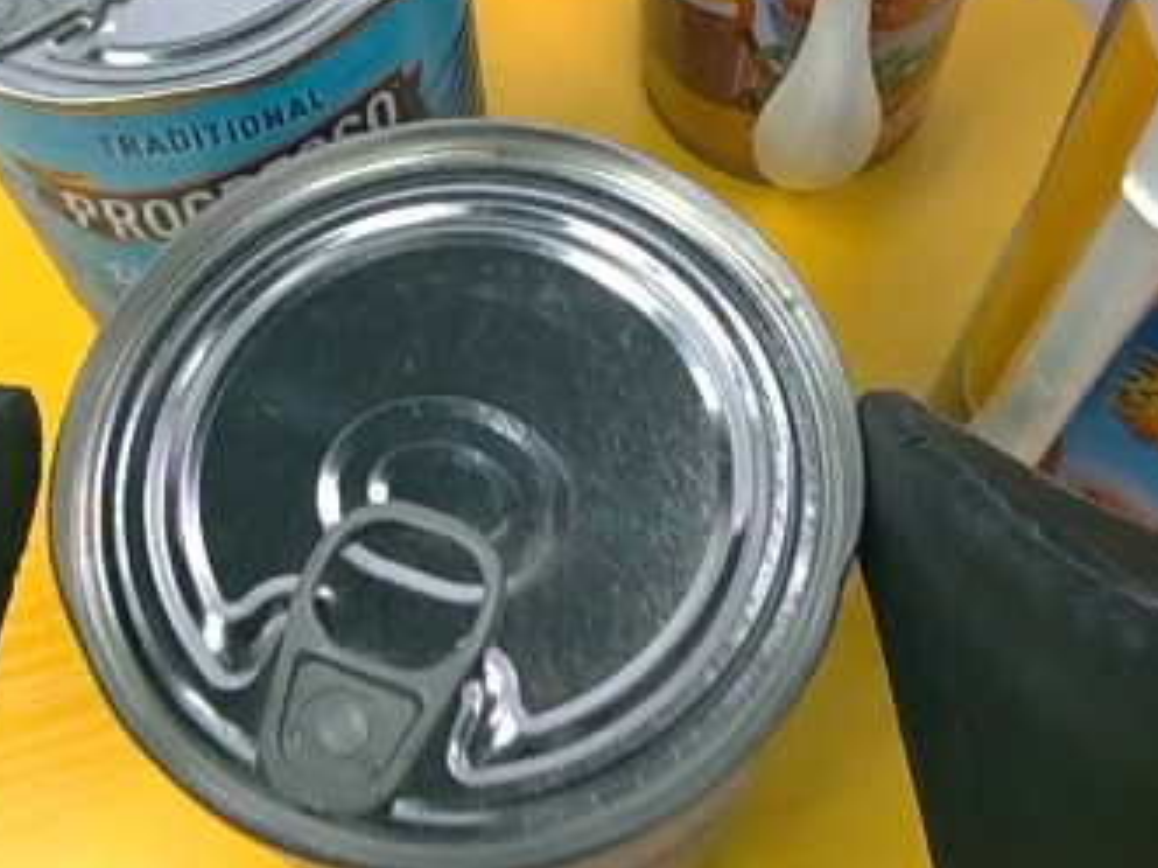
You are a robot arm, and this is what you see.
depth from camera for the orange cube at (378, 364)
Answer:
No orange cube visible
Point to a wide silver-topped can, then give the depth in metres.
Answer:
(456, 505), 0.142 m
